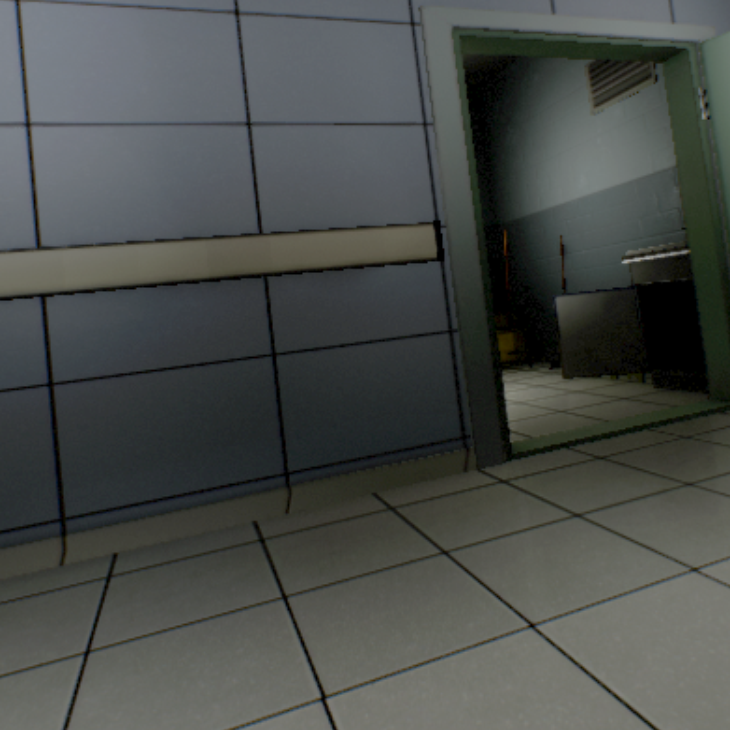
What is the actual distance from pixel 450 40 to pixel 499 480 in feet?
6.70

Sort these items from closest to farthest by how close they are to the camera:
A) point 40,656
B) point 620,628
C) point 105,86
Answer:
point 620,628 < point 40,656 < point 105,86

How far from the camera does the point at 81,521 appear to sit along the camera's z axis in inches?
93.4

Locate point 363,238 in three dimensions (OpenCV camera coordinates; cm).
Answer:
(0, -56, 255)

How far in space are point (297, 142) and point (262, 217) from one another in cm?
37

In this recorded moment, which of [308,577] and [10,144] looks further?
[10,144]

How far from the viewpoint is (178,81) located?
7.71 feet

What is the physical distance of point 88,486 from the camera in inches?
93.3

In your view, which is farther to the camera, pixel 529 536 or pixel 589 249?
pixel 589 249

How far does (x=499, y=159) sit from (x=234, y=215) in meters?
4.99

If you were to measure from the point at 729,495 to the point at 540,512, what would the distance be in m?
0.65

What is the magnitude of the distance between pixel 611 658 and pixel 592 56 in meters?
3.04

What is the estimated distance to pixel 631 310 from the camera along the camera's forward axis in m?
4.20

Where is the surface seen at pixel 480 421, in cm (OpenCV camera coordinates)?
(54, 24, 280)

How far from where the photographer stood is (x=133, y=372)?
2.38m

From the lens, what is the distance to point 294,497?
2575 millimetres

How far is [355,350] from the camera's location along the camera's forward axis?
2.63 m

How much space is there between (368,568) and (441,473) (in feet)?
2.95

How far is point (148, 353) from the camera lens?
239cm

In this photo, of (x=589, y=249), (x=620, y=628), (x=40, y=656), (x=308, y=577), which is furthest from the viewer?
(x=589, y=249)

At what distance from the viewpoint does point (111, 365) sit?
2.36m

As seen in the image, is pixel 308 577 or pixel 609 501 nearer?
pixel 308 577

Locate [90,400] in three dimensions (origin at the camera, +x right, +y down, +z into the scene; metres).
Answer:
(-1.02, 0.11, 2.35)
